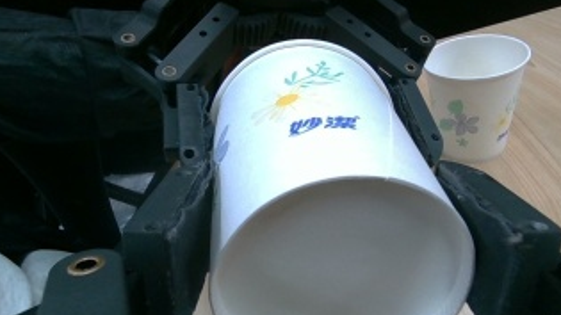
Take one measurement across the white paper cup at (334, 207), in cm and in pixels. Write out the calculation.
Actual size: about 4.5 cm
Opposite edges: (217, 207), (453, 209)
Size in the image = sqrt((453 - 217)^2 + (209 - 207)^2) = 236 px
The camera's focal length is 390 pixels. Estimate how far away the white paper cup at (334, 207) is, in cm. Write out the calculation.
Distance = focal length * actual size / size in the image = 390 * 4.5 / 236 = 7.4 cm
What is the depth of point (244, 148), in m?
0.083
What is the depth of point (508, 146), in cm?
31.6
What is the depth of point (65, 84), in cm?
28.7
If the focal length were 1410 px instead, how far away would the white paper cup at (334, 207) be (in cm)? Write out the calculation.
Distance = focal length * actual size / size in the image = 1410 * 4.5 / 236 = 26.9 cm
